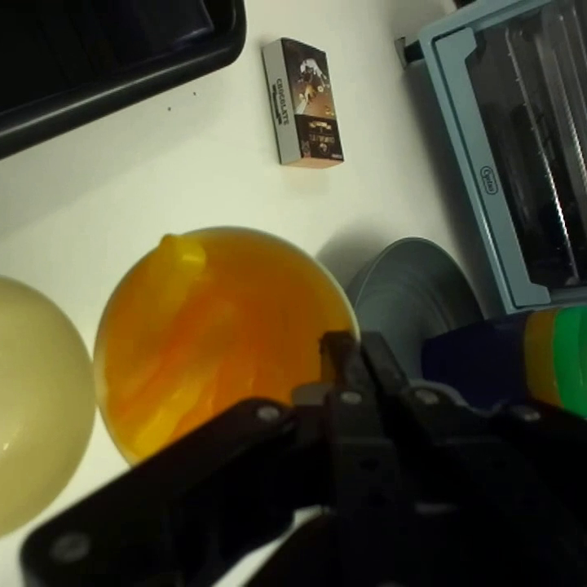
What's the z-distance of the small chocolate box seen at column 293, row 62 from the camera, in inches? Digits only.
14.7
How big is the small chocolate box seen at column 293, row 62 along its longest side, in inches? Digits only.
3.2
